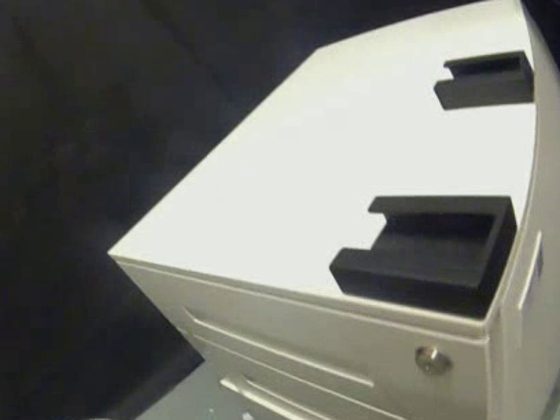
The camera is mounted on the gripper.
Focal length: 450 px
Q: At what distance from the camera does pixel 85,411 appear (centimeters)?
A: It's about 108.5 cm away.
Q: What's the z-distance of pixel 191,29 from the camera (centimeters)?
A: I'd estimate 109.8 cm.
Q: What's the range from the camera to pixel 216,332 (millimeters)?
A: 425 mm, roughly.
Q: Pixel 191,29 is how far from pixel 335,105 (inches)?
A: Approximately 31.6 in.
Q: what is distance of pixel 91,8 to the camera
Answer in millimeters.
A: 966 mm from the camera.
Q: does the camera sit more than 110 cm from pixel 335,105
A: no
